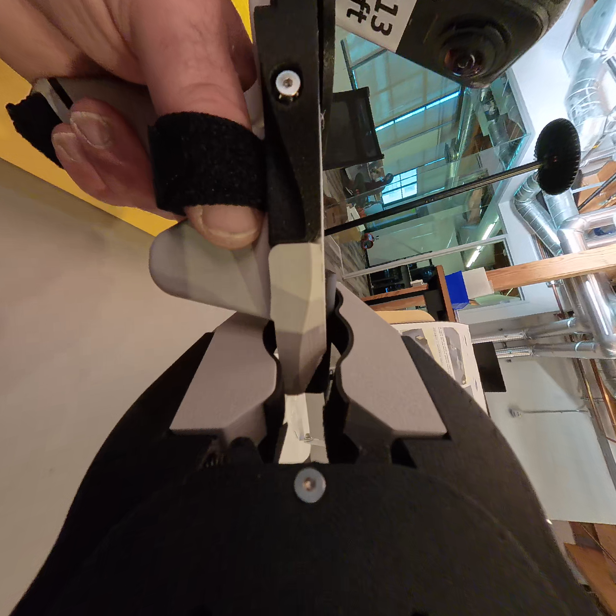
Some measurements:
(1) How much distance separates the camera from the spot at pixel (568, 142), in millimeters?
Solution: 1373 millimeters, roughly.
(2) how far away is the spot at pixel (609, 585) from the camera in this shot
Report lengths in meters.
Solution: Estimated at 4.257 meters.
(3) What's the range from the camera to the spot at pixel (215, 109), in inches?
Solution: Roughly 2.6 inches from the viewpoint.
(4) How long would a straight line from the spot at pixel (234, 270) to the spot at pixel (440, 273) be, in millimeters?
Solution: About 1797 millimeters, straight-line.
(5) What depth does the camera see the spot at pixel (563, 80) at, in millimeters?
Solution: I'd estimate 2487 millimeters.
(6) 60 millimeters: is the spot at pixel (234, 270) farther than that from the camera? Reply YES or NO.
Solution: YES
